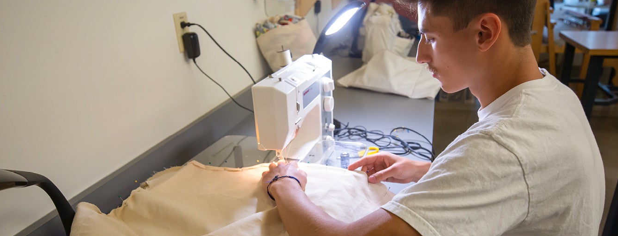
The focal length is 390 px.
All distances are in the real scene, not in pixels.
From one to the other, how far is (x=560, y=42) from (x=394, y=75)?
270 cm

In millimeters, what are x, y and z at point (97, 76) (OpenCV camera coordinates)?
(-545, -107, 1028)

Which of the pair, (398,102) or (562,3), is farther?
(562,3)

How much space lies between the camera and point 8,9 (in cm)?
81

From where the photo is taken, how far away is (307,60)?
48.8 inches

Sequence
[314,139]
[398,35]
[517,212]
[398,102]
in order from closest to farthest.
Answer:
[517,212] < [314,139] < [398,102] < [398,35]

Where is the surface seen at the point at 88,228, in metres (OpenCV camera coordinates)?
(-0.45, 0.23, 0.81)

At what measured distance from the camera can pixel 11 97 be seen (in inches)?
32.9

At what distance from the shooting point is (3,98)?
2.68 ft

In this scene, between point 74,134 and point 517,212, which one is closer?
point 517,212

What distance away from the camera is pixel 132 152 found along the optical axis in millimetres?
1164

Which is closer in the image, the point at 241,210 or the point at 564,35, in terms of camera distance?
the point at 241,210

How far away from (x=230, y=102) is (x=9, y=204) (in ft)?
2.82

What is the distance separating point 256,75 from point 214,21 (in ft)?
1.35

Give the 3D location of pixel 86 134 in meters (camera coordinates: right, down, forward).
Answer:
(-0.56, 0.04, 1.01)

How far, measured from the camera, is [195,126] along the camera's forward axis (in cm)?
140

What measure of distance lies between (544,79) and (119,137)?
1.06 metres

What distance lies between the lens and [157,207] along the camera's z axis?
93 centimetres

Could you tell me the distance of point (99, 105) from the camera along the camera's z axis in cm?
104

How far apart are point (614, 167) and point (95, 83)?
3.08 m

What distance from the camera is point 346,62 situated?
2.61 metres

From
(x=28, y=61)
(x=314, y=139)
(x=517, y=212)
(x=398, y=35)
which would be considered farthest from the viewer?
(x=398, y=35)

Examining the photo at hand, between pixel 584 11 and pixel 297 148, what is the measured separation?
4.58 metres
